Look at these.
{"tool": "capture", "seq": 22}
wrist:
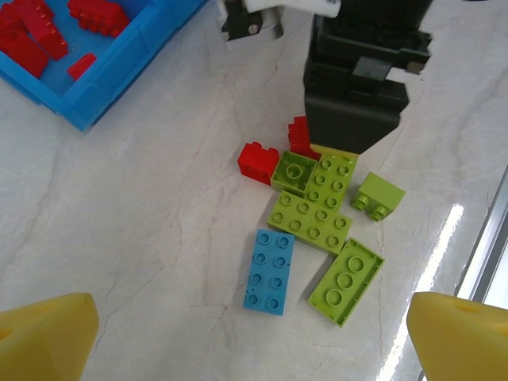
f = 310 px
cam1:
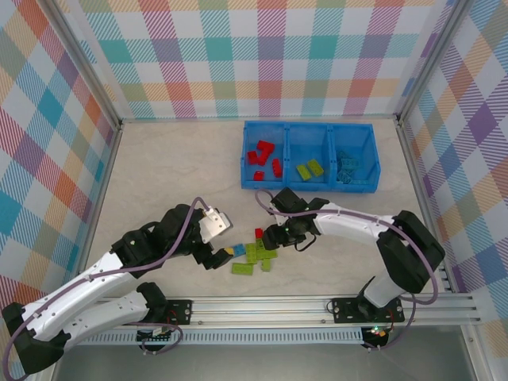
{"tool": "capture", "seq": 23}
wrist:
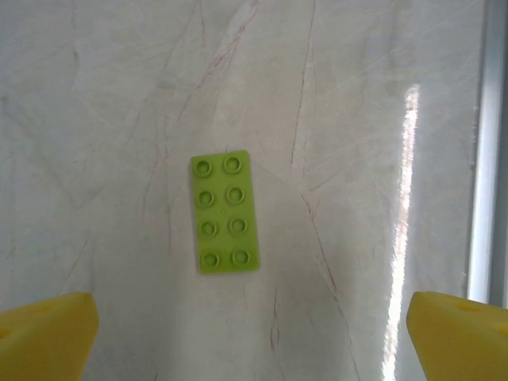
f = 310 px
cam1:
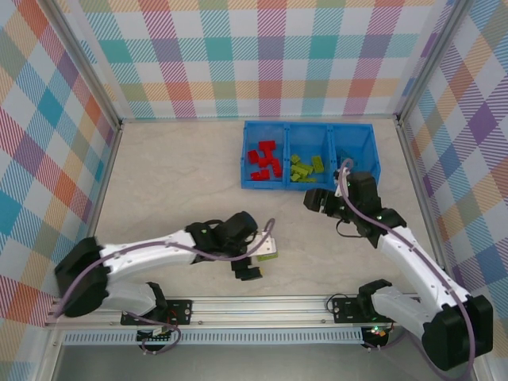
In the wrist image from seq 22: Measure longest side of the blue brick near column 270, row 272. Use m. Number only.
0.063
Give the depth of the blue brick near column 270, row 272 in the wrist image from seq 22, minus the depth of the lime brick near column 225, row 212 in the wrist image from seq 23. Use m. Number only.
0.084
